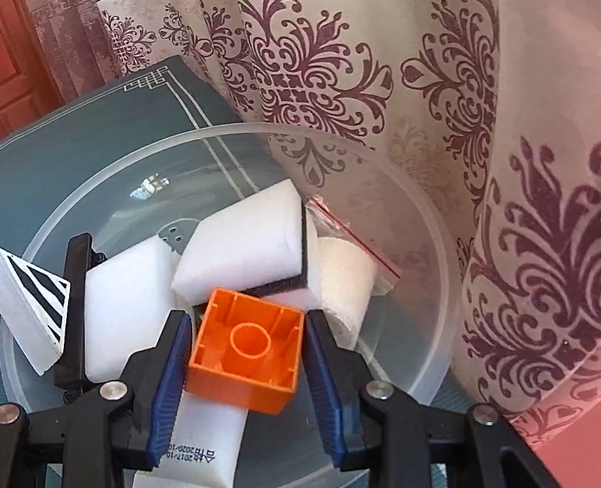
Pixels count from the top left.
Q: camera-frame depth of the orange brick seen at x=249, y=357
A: 105 mm.
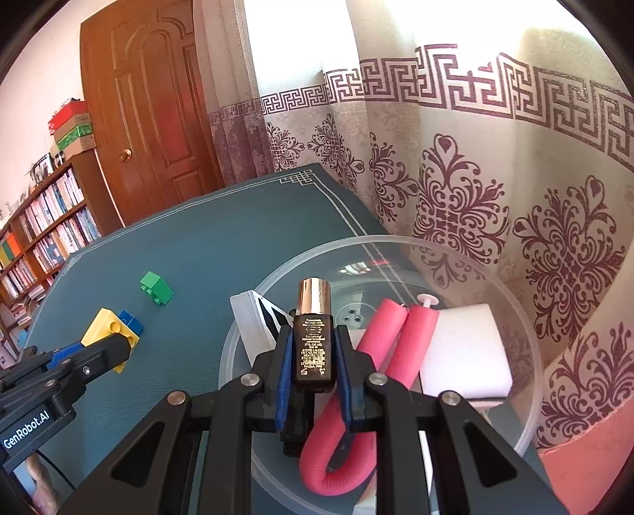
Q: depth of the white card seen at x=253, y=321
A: 141 mm.
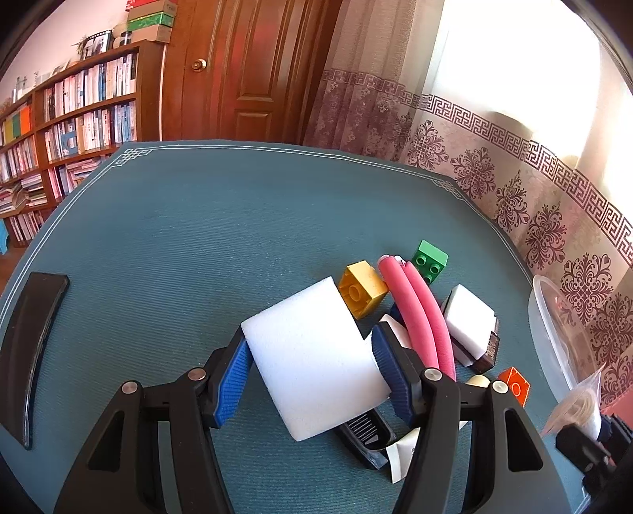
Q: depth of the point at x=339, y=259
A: 229 mm.
